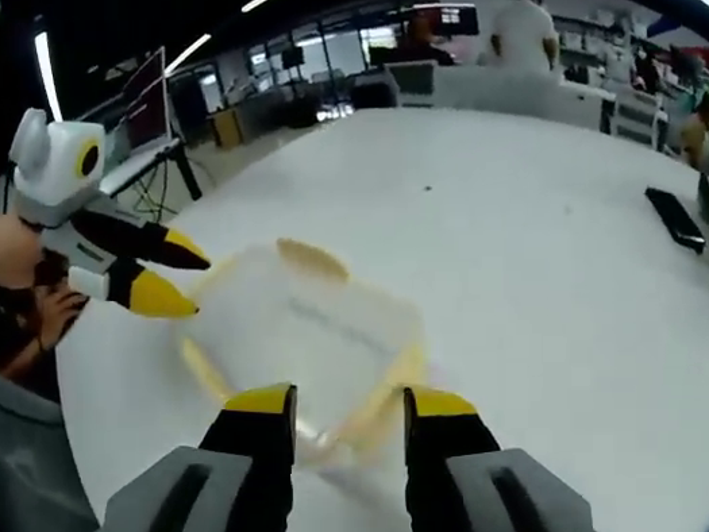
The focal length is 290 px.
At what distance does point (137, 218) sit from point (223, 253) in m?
0.185

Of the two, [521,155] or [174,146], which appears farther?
[174,146]

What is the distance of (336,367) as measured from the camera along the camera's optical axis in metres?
0.214

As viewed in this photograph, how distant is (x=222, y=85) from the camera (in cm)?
410.0

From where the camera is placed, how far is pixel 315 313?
0.856ft

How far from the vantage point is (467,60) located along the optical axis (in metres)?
2.316

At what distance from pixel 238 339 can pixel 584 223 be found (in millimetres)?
428

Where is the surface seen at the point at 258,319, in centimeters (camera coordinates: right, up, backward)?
(-9.4, -5.3, -26.8)

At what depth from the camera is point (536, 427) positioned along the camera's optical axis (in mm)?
142

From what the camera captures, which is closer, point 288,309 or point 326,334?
point 326,334

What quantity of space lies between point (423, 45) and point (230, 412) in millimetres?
2348

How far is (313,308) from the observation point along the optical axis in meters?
0.267

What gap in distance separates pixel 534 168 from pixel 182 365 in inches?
22.85

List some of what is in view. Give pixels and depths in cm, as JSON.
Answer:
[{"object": "container", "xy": [307, 332], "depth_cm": 24.6}]

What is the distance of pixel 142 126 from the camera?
0.552 m

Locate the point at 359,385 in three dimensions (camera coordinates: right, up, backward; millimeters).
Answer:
(4, -89, -199)

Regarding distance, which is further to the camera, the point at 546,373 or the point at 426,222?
the point at 426,222

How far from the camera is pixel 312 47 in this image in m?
3.832
